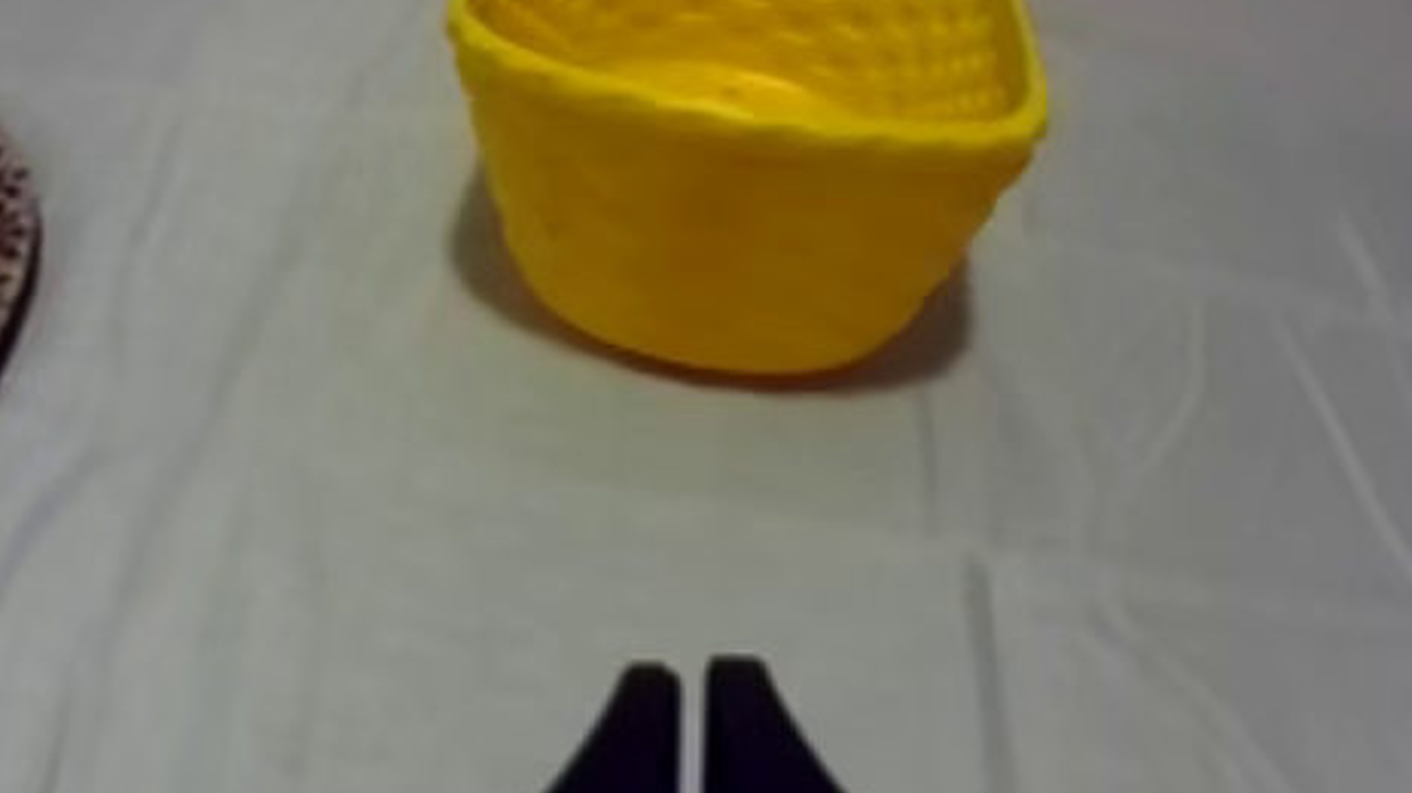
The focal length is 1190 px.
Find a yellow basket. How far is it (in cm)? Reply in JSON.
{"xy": [751, 65], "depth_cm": 49.9}
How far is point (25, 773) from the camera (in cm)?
24.4
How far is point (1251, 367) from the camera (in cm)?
44.6
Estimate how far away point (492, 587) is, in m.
0.31
